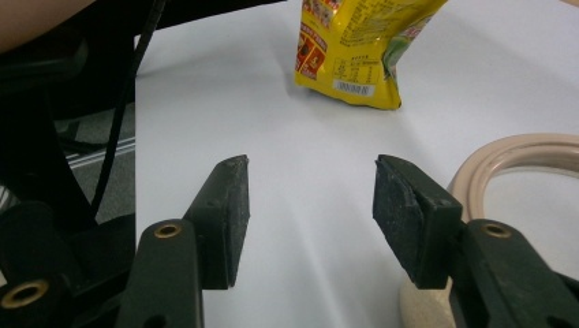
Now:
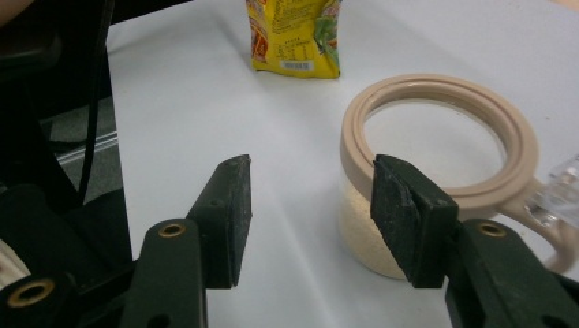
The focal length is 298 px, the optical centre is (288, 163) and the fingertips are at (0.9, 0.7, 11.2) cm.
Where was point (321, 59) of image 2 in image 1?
[384, 85]
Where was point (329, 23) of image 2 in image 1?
[402, 46]
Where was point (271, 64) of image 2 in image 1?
[320, 82]
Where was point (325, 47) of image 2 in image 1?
[389, 72]
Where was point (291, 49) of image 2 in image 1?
[355, 68]
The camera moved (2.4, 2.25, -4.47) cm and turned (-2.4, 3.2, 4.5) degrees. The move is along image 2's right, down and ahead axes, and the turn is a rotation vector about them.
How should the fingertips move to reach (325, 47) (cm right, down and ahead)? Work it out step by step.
Match in image 1: (389, 72)
Lens distortion: small
Corrected for the turn = (389, 72) rotated by (2.4, -3.2, -4.5) degrees = (364, 53)
Disparity in x = 364 − 325 = 39 px
Pixels from centre = 364 − 288 = 76 px
Depth = (focal length × move right − pixels from centre × move ahead) ÷ disparity = (298 × 2.4 − 76 × (-4.47)) ÷ 39 = (715.2 − (-339.72)) ÷ 39 = 1054.92 ÷ 39 = 27.0 cm
Right of the camera = (x − centre x) × depth ÷ focal length = (325 − 288) × 27.0 ÷ 298 = 3.4 cm
Down from the camera = (y − centre y) × depth ÷ focal length = (47 − 163) × 27.0 ÷ 298 = -10.5 cm
Offset = (right, down, depth) − fingertips = (3.4, -10.5, 27.0) − (0.9, 0.7, 11.2) = (2.5, -11.2, 15.8) cm
Between the fingers? no
